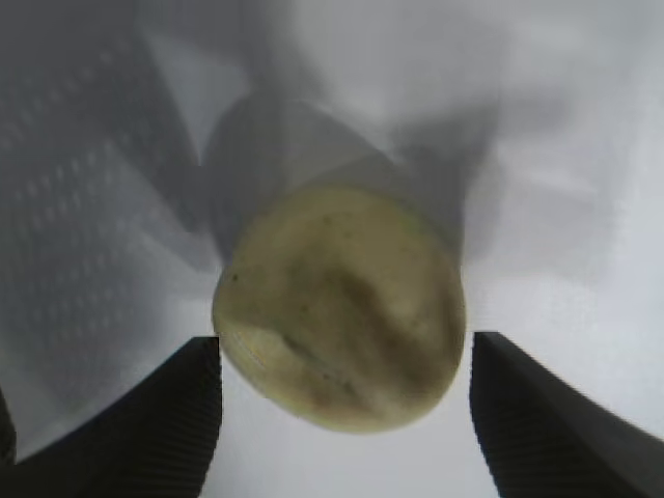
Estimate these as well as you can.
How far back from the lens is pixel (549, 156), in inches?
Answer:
roughly 5.5 inches
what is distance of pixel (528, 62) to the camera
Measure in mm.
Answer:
roughly 133 millimeters
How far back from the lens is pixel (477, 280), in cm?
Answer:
roughly 15.9 centimeters
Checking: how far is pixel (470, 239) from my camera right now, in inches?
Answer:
roughly 6.0 inches
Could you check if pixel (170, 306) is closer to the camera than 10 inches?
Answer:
yes
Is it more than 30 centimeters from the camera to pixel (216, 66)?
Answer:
no
